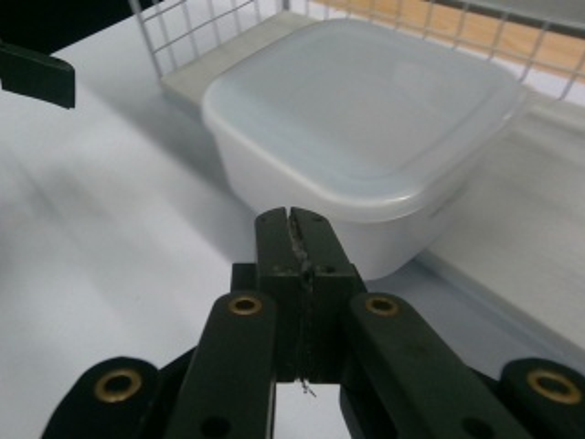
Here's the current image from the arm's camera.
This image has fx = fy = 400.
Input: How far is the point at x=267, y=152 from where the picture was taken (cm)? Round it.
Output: about 17 centimeters
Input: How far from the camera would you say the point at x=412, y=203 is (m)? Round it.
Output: about 0.15 meters
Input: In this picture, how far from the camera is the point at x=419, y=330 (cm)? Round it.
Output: about 7 centimeters
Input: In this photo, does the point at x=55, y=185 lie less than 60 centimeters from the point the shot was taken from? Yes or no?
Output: yes
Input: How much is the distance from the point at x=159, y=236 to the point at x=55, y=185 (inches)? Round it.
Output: about 4 inches
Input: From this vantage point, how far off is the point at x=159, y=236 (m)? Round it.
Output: about 0.24 meters
